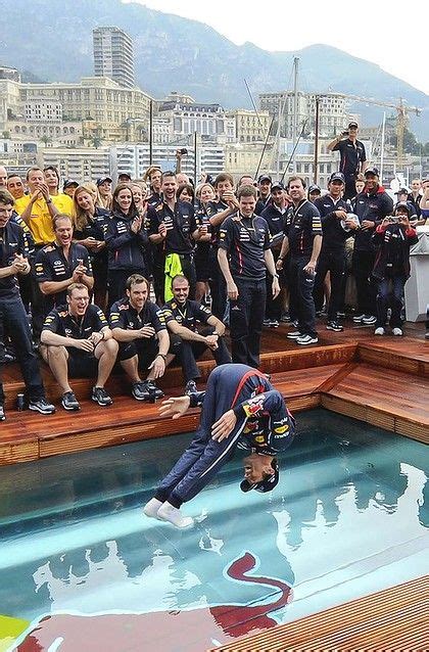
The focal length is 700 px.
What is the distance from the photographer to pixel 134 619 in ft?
10.5

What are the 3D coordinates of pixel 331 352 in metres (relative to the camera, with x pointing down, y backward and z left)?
(0.26, -6.89, -1.15)

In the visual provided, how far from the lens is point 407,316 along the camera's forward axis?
26.3 feet

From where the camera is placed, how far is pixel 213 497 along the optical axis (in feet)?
14.8

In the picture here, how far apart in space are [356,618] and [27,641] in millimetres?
1410

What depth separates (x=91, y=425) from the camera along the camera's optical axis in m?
5.18

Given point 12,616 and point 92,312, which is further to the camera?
point 92,312

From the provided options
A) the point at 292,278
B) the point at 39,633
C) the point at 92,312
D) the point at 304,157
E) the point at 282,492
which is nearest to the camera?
the point at 39,633

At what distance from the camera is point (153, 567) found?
367 cm

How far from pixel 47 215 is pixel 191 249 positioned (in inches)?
53.0

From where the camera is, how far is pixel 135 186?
20.6 feet

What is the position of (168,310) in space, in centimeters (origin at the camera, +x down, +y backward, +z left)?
(-13, -578, 38)

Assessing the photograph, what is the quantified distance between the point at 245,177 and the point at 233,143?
5598 centimetres

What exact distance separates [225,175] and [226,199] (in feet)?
1.16

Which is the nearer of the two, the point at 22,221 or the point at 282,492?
the point at 282,492

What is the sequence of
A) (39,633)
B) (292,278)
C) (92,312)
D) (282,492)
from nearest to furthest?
(39,633) → (282,492) → (92,312) → (292,278)

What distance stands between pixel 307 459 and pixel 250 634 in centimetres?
228

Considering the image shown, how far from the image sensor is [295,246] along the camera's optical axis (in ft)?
22.6

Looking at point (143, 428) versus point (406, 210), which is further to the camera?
point (406, 210)

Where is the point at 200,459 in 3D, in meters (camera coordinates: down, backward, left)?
(0.74, -3.90, 0.08)

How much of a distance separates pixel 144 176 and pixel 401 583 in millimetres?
5258

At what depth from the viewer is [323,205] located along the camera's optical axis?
7.30 meters

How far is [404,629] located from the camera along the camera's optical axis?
2.62 metres
